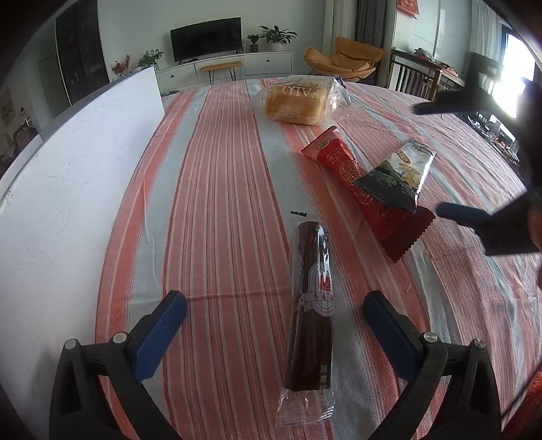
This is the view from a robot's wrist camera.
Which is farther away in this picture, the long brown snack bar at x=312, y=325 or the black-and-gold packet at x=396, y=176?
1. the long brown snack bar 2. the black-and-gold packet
2

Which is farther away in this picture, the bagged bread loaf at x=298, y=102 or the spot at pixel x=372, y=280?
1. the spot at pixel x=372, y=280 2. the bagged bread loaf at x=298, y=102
2

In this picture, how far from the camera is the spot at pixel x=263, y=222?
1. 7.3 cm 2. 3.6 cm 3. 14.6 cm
3

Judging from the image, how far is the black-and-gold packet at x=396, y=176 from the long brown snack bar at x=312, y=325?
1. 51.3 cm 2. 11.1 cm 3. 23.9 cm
2

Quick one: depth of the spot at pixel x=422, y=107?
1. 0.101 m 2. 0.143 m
1

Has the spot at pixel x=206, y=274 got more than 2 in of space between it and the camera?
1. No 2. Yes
2

